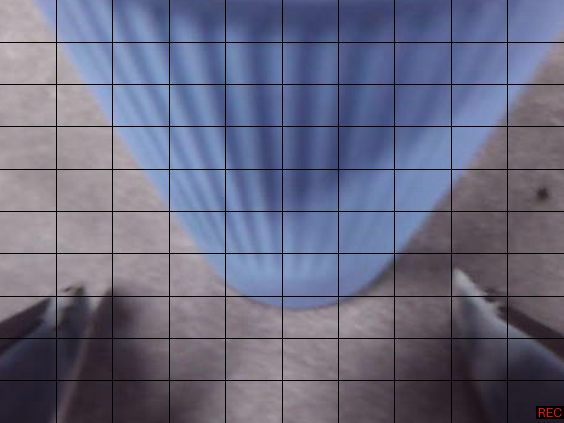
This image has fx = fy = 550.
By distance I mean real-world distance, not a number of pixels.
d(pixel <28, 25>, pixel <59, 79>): 2.9 centimetres
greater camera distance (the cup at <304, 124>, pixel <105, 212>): pixel <105, 212>
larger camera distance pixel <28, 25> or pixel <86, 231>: pixel <28, 25>
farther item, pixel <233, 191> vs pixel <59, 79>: pixel <59, 79>
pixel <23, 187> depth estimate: 15.5 centimetres
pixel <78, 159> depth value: 15.9 centimetres
